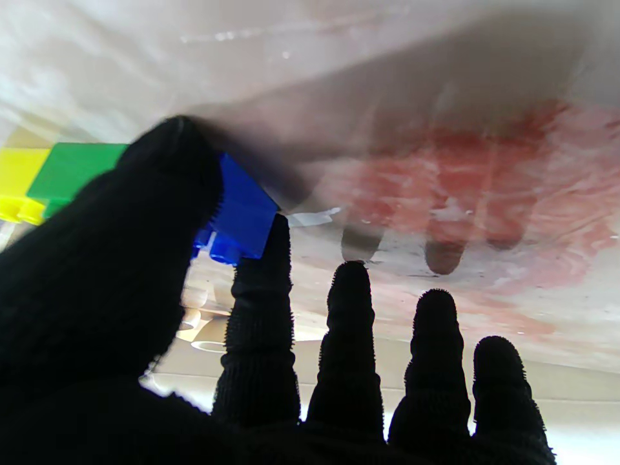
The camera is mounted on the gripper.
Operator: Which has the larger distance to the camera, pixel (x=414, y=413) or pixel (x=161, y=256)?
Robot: pixel (x=414, y=413)
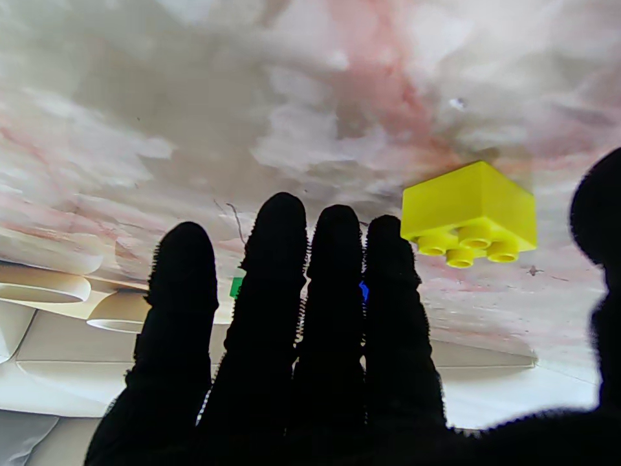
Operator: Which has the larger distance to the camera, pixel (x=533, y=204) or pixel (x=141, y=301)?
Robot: pixel (x=141, y=301)
